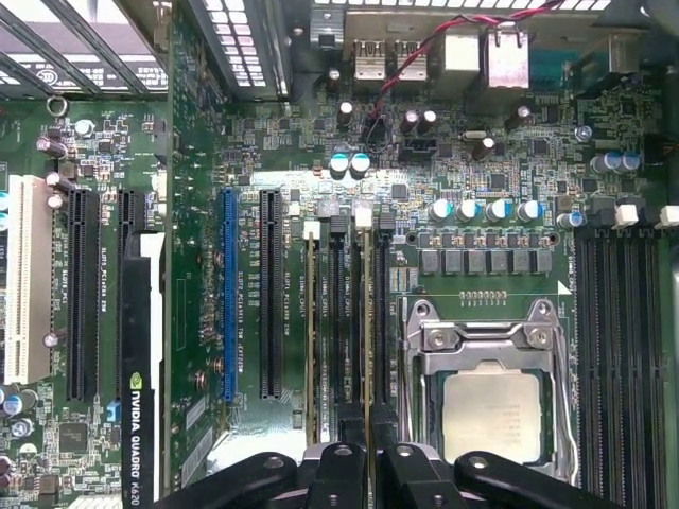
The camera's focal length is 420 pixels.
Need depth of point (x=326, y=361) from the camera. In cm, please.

19 cm

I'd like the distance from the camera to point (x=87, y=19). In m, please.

0.13 m

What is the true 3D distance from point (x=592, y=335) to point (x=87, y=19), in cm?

23 cm

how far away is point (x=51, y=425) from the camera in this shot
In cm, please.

18 cm

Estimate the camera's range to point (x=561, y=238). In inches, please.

8 in

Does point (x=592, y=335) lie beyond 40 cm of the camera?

no

